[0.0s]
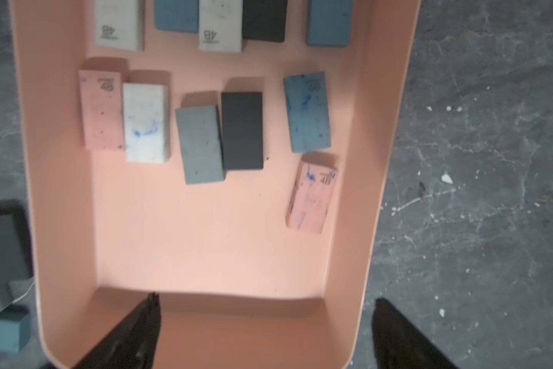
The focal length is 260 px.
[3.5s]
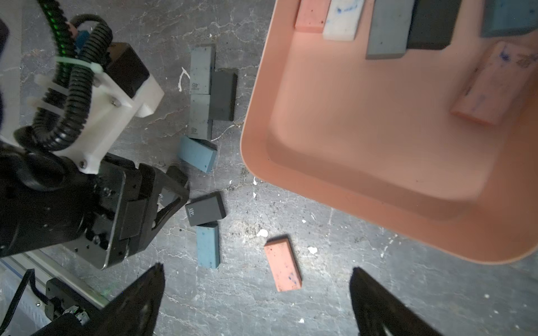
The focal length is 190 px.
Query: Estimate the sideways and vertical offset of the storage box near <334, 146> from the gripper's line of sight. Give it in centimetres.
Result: 6.6 cm to the right and 2.9 cm up
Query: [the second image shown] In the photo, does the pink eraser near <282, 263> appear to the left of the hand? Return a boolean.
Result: false
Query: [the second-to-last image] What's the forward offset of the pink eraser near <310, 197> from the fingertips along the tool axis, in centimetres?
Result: 8.1 cm
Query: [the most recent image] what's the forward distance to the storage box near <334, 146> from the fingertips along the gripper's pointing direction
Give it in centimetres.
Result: 9.9 cm
